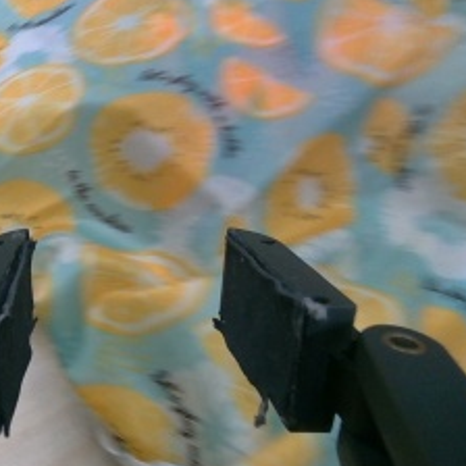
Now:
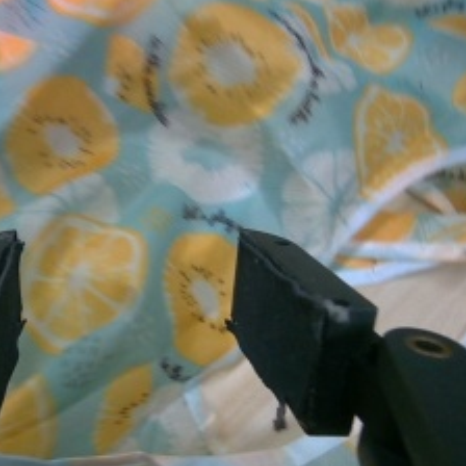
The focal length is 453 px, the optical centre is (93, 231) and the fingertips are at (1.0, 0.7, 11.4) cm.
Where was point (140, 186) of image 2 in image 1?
[380, 248]
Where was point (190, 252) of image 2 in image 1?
[432, 325]
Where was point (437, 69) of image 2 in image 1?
out of view
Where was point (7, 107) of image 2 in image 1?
[280, 156]
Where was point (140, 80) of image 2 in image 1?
[391, 144]
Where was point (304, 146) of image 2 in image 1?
out of view
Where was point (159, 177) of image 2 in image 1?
[394, 242]
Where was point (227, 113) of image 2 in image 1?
out of view
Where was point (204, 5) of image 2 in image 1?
out of view
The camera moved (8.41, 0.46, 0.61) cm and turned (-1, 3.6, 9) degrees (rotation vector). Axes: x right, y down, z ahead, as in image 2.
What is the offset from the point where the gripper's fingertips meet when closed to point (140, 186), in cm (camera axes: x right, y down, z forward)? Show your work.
In image 1: (380, 248)
Lens distortion: small
With the camera's turn undone = (380, 248) rotated by (1, -3.6, -9) degrees = (340, 198)
Shift in x = 340 - 140 = 200 px
Pixels from centre = 340 - 93 = 247 px
Depth = (focal length · move right - pixels from centre · move ahead) / shift = (453 · 8.41 - 247 · 0.61) / 200 = (3809.73 - 150.67) / 200 = 3659.06 / 200 = 18.3 cm
Right of the camera = (x - centre x) · depth / focal length = (140 - 93) · 18.3 / 453 = 1.9 cm
Down from the camera = (y - centre y) · depth / focal length = (186 - 231) · 18.3 / 453 = -1.8 cm
From the fingertips = (right, down, depth) - fingertips = (1.9, -1.8, 18.3) - (1.0, 0.7, 11.4) = (0.9, -2.5, 6.9) cm
Would closing now pinch that exact spot? no
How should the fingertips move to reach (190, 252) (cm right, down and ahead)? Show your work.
In image 1: (432, 325)
Lens distortion: small
With the camera's turn undone = (432, 325) rotated by (1, -3.6, -9) degrees = (398, 263)
Shift in x = 398 - 190 = 208 px
Pixels from centre = 398 - 93 = 305 px
Depth = (focal length · move right - pixels from centre · move ahead) / shift = (453 · 8.41 - 305 · 0.61) / 208 = (3809.73 - 186.05) / 208 = 3623.68 / 208 = 17.4 cm
Right of the camera = (x - centre x) · depth / focal length = (190 - 93) · 17.4 / 453 = 3.7 cm
Down from the camera = (y - centre y) · depth / focal length = (252 - 231) · 17.4 / 453 = 0.8 cm
From the fingertips = (right, down, depth) - fingertips = (3.7, 0.8, 17.4) - (1.0, 0.7, 11.4) = (2.7, 0.1, 6.0) cm
Would closing now pinch that exact spot? no
